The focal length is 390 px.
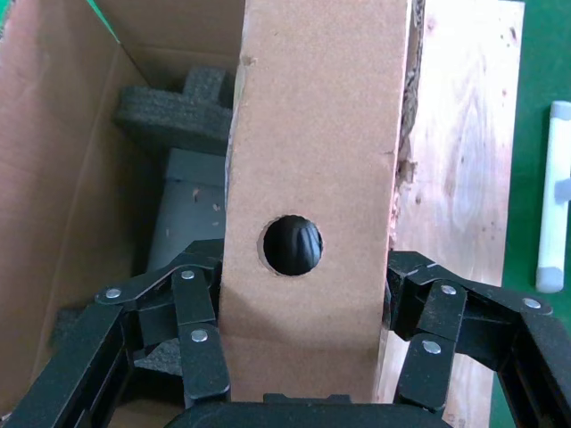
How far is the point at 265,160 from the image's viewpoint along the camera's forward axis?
0.379 feet

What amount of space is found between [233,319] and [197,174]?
0.407 metres

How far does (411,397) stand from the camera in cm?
7.6

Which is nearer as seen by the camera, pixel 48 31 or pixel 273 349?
pixel 273 349

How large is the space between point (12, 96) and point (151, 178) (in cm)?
26.9

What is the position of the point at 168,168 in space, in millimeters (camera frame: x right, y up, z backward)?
(-155, 59, -504)

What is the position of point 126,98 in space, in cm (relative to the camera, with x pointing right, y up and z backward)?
(-16.5, 11.9, -39.3)

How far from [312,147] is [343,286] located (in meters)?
0.042

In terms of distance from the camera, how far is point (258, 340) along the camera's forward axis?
0.384 feet

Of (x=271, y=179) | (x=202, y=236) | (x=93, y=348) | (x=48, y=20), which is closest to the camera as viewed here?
(x=93, y=348)

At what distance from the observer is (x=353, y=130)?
115 mm

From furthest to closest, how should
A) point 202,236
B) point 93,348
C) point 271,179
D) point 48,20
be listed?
point 202,236
point 48,20
point 271,179
point 93,348

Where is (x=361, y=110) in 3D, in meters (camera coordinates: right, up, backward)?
(0.022, 0.030, -0.115)

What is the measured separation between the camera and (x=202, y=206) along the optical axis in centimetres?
51.6

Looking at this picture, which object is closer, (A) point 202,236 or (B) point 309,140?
(B) point 309,140

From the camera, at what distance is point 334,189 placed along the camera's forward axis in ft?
0.377

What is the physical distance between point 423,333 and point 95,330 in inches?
3.06

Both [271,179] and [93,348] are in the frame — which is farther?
[271,179]

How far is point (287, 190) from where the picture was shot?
0.115 m

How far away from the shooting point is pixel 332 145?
115mm

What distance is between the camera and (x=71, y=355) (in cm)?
8.2

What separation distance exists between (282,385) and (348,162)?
7.0cm

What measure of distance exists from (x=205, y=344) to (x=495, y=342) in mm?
78
